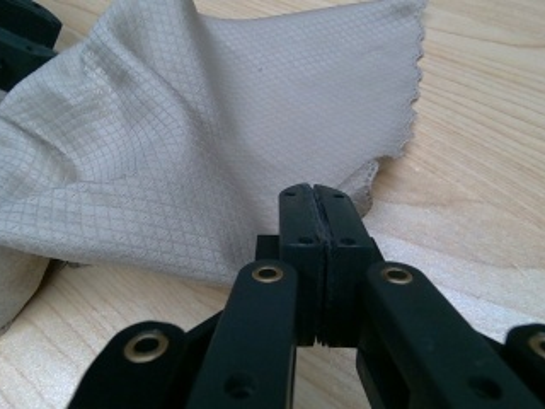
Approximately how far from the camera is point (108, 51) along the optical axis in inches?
5.04

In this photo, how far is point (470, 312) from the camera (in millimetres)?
112

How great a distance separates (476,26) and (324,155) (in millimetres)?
114

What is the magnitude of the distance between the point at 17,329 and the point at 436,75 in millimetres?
188

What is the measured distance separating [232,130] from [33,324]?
0.094 metres

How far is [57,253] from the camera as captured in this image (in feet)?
0.311

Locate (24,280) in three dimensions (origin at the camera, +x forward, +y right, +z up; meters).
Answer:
(0.119, -0.079, -0.024)

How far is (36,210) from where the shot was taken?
98 millimetres

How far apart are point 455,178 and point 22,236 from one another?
139mm

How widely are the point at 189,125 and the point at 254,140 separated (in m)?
0.034

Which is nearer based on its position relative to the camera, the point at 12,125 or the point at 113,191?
the point at 113,191

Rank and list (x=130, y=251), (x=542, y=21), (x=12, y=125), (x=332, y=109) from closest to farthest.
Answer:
(x=130, y=251)
(x=12, y=125)
(x=332, y=109)
(x=542, y=21)

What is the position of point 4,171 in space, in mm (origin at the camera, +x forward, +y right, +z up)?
(109, -78, 10)

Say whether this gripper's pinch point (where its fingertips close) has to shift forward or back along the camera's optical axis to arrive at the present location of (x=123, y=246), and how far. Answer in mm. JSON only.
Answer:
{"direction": "back", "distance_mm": 18}

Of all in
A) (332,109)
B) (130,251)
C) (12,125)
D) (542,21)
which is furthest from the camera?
(542,21)

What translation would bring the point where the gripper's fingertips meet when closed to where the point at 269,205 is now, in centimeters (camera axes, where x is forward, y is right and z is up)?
(0.6, -1.2, 0.6)

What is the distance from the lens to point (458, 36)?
0.574 feet

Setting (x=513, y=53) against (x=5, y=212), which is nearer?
(x=5, y=212)

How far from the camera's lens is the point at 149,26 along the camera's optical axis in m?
0.137

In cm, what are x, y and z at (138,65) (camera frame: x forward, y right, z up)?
(12.6, -4.5, 4.7)

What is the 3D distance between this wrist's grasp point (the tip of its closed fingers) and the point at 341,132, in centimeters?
4.8

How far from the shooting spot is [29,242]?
94mm

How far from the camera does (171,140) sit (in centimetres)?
11.1

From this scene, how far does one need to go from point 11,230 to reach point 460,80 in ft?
0.571

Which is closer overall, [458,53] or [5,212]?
[5,212]

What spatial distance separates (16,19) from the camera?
17.0 cm

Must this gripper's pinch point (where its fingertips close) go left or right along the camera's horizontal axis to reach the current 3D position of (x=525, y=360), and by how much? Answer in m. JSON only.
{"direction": "right", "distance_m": 0.026}
